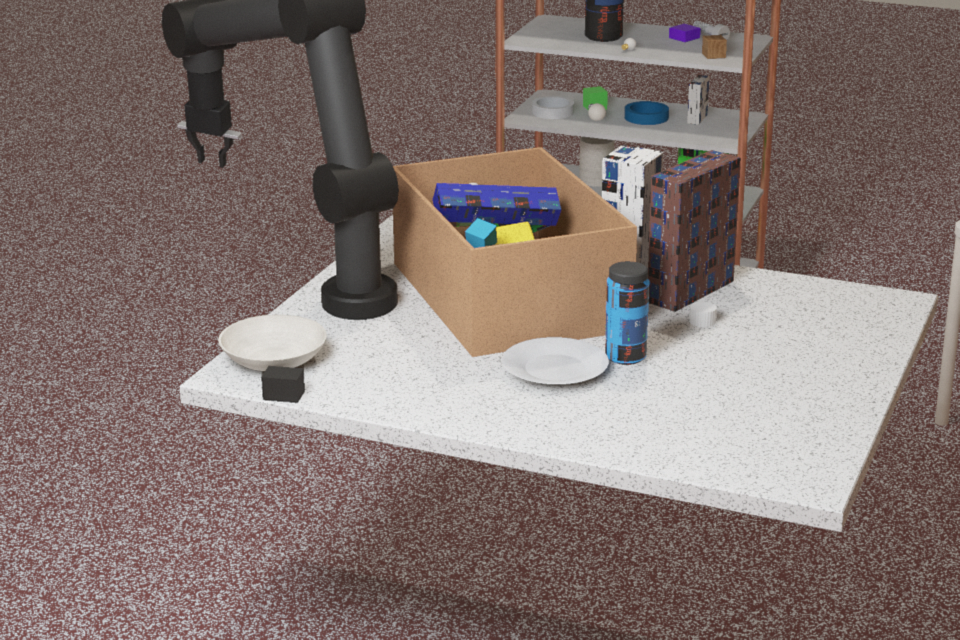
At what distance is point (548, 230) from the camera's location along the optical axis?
9.785 feet

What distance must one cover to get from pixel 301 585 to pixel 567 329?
0.901m

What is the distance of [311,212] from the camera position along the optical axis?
5008 mm

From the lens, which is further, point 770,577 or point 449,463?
point 449,463

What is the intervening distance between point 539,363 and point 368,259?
0.330 metres

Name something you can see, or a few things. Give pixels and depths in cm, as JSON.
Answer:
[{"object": "box", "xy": [497, 203], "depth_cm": 279.7}, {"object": "cube", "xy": [481, 234], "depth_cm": 270.1}]

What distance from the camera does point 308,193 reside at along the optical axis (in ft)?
16.877

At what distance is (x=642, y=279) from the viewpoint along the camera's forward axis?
2561 millimetres

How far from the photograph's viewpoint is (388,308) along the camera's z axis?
2774 millimetres

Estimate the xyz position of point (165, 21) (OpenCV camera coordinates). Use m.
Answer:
(-0.524, -0.497, 2.991)

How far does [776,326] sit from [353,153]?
0.692m

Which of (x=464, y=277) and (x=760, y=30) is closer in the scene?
(x=464, y=277)

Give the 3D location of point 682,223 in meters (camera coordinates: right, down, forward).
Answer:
(0.307, -0.147, 2.726)

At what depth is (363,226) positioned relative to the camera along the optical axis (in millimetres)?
2722

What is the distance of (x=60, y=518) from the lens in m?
3.514

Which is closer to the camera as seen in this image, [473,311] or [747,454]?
[747,454]

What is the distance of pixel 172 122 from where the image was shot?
5735mm

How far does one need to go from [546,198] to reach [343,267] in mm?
341
